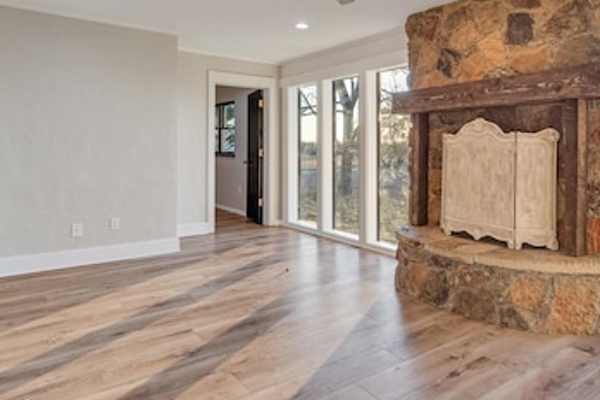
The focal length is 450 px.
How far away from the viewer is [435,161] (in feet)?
13.4

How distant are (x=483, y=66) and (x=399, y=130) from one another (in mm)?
1528

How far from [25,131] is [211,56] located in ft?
8.59

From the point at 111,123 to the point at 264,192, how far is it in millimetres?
2655

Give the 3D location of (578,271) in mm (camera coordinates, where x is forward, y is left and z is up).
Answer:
(2792, -1829, -464)

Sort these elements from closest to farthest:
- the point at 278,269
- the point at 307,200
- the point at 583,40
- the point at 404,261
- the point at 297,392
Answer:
1. the point at 297,392
2. the point at 583,40
3. the point at 404,261
4. the point at 278,269
5. the point at 307,200

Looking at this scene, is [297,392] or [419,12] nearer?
[297,392]

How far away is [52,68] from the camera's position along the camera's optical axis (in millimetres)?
4631

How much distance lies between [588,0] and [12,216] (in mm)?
5281

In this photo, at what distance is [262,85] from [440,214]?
3.80m

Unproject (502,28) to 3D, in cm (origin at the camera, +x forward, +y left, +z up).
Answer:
(335, -166, 140)

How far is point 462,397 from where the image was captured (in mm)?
2254

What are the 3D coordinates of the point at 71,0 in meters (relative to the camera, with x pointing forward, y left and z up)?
(4.19, 2.07, 1.85)

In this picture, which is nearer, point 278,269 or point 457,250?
point 457,250

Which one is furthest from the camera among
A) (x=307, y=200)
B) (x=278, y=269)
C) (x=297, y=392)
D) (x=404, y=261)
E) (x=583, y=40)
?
(x=307, y=200)

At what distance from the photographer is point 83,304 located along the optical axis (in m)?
3.80

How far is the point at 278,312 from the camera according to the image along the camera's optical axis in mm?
3463

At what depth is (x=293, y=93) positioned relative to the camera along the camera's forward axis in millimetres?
6716

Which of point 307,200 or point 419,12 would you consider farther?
point 307,200

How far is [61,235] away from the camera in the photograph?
16.0ft

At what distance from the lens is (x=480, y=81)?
333cm

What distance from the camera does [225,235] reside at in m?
6.39

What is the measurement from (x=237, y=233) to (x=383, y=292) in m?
3.11
